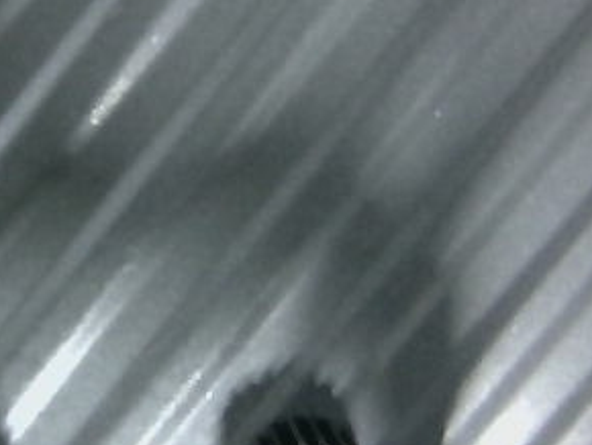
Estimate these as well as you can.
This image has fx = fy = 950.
Camera-to-surface at [7, 288] range?
The surface at [7, 288] sits about 143 mm away.
Camera-to-surface at [278, 101] range?
The surface at [278, 101] sits about 147 mm away.
Camera-to-surface at [517, 284] range?
The surface at [517, 284] sits about 160 mm away.
Camera-to-surface at [74, 96] range?
The surface at [74, 96] sits about 140 mm away.
Camera-to-surface at [421, 315] range?
The surface at [421, 315] sits about 158 mm away.
